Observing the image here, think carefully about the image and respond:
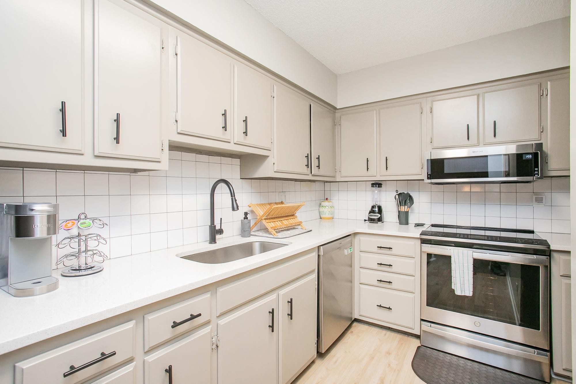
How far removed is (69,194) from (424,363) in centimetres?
253

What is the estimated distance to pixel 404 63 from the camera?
271cm

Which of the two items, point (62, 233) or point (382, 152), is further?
point (382, 152)

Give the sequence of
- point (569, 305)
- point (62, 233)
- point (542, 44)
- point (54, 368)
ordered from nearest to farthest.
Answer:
point (54, 368)
point (62, 233)
point (569, 305)
point (542, 44)

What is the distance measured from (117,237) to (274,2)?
5.93 ft

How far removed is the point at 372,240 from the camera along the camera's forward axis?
2.51 meters

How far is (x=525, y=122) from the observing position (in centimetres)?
219

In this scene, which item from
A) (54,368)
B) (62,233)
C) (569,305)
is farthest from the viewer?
(569,305)

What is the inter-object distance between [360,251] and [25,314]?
232cm

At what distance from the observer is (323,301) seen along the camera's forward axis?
2012 millimetres

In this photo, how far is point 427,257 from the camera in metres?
2.24

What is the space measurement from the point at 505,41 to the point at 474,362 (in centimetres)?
260

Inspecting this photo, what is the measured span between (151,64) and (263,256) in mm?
1131

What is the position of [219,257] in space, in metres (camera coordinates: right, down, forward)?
(-0.46, 0.44, 1.82)

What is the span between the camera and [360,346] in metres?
2.24

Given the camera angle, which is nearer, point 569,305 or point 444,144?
point 569,305

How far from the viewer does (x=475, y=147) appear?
230 centimetres

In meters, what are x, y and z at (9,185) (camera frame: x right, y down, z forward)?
(-1.17, -0.03, 1.13)

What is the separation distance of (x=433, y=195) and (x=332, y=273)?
57.7 inches

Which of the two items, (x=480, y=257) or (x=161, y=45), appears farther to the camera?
(x=480, y=257)

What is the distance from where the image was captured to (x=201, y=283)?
1127mm

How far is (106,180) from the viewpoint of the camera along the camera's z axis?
4.66 ft

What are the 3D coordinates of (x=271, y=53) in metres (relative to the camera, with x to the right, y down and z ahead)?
(-0.13, -1.06, 2.05)
